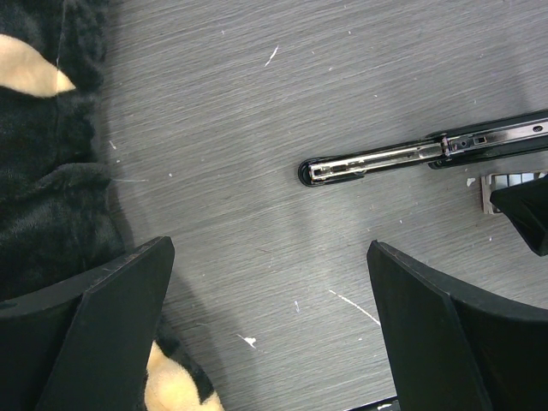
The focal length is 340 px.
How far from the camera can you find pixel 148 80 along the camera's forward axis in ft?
1.124

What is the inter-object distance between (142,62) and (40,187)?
170 millimetres

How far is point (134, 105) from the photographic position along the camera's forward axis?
343 millimetres

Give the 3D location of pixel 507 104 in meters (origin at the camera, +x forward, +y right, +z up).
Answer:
(0.343, 0.241, 0.105)

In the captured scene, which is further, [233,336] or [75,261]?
[233,336]

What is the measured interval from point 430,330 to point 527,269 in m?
0.337

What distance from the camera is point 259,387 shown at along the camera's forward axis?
345 millimetres

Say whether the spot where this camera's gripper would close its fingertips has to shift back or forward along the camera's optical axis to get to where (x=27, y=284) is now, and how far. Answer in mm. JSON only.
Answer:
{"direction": "forward", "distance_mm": 77}

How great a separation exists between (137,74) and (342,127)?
0.711 feet

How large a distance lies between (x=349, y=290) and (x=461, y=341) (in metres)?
0.277

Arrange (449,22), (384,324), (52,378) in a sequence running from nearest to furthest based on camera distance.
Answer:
(52,378)
(384,324)
(449,22)

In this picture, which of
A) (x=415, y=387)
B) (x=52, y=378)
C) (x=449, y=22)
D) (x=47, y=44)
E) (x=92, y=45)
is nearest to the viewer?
(x=52, y=378)

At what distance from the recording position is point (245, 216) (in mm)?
344

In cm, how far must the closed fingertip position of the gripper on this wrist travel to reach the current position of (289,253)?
19.8

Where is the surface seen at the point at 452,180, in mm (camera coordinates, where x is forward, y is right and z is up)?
(344, 184, 27)

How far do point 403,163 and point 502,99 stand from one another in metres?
0.133

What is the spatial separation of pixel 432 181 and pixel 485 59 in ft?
0.450

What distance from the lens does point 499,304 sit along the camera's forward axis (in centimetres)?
7.7

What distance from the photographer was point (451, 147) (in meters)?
0.316

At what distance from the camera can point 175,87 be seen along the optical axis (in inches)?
13.49

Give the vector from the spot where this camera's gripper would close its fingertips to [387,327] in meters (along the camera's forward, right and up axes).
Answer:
(-0.025, 0.044, -0.028)

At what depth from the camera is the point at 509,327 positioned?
6.0 centimetres

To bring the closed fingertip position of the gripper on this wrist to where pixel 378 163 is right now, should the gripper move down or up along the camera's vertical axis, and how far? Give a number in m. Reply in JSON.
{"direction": "up", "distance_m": 0.058}

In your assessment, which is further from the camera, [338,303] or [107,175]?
[338,303]

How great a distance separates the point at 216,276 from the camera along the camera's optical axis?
13.56 inches

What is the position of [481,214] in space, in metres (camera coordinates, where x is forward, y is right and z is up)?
(0.344, 0.214, -0.008)

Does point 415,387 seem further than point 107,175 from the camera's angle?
No
